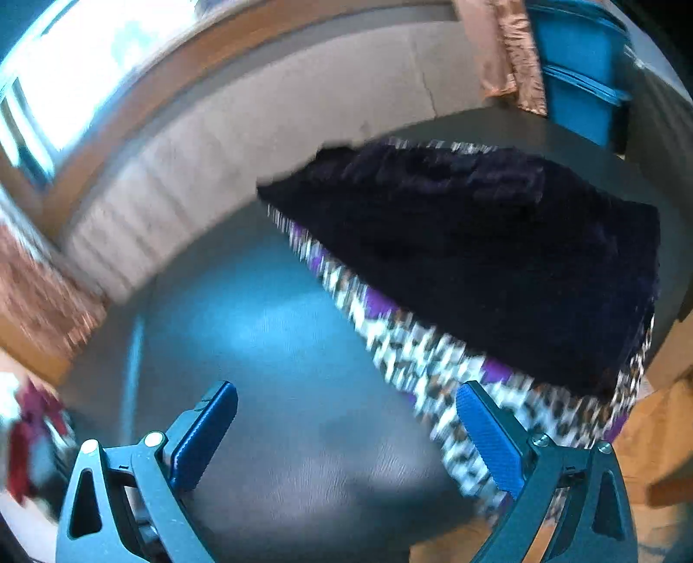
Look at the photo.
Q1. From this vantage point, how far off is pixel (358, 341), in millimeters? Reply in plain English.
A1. From the viewpoint of this photo, pixel (358, 341) is 233 mm away.

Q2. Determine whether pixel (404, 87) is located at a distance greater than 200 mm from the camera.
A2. Yes

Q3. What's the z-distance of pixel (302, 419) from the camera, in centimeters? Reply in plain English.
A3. The z-distance from the camera to pixel (302, 419) is 21 cm.

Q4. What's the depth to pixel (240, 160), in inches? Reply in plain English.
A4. From the lens, pixel (240, 160) is about 22 in away.

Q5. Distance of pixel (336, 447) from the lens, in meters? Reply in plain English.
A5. The camera is separated from pixel (336, 447) by 0.19 m.

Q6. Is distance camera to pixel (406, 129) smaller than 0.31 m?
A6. No

